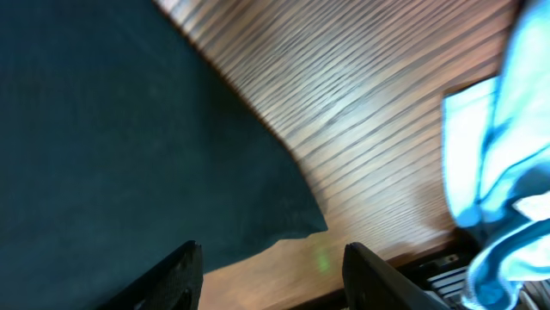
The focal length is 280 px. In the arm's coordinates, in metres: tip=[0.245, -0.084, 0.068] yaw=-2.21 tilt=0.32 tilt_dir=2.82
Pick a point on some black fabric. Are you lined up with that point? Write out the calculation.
Black fabric: pixel (146, 167)
Going straight down, the gripper lands at: (259, 124)
Offset right in the image ~ -0.068 m
Offset up in the image ~ -0.027 m
Image right, in the arm's axes = (cos(yaw), sin(yaw)) = (cos(-2.21), sin(-2.21)) = (-0.597, -0.803)
Image up, in the arm's axes = (-sin(yaw), cos(yaw)) = (0.803, -0.597)
Move = offset right * image right + offset up * image up = -0.068 * (-0.597, -0.803) + (-0.027) * (0.803, -0.597) = (0.019, 0.071) m
New position = tip + move = (0.245, -0.084) + (0.019, 0.071) = (0.264, -0.013) m
Length of the move = sqrt(0.019**2 + 0.071**2) = 0.073 m
Lined up (within 0.02 m)? 0.073 >= 0.02, so no
